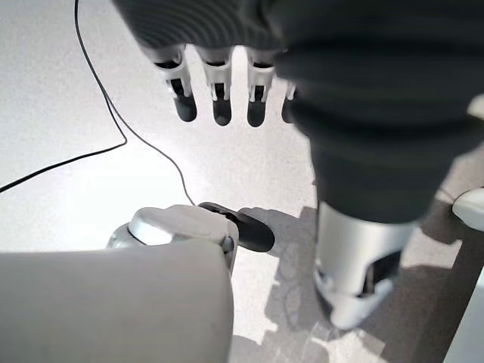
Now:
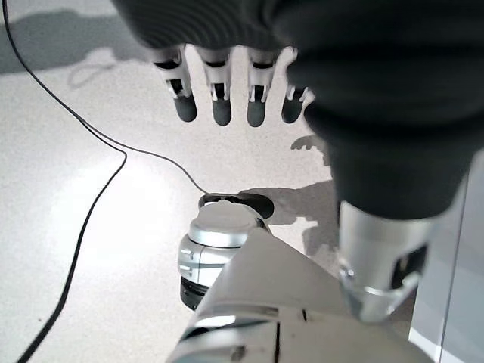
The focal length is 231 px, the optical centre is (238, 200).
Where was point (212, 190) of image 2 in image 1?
[215, 198]
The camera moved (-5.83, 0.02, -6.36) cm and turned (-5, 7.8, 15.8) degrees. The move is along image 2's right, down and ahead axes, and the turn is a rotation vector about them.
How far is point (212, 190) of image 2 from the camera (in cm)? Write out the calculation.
In image 1: (215, 198)
Lens distortion: small
Without the rotation = (215, 198) rotated by (5, -7.8, -15.8) degrees = (180, 189)
Disparity in x = 180 - 212 = -32 px
Pixels from centre = 180 - 238 = -58 px
Depth = (focal length * move right - pixels from centre * move ahead) / disparity = (231 * (-5.83) - (-58) * (-6.36)) / (-32) = (-1346.73 - 368.88) / (-32) = -1715.61 / (-32) = 53.6 cm
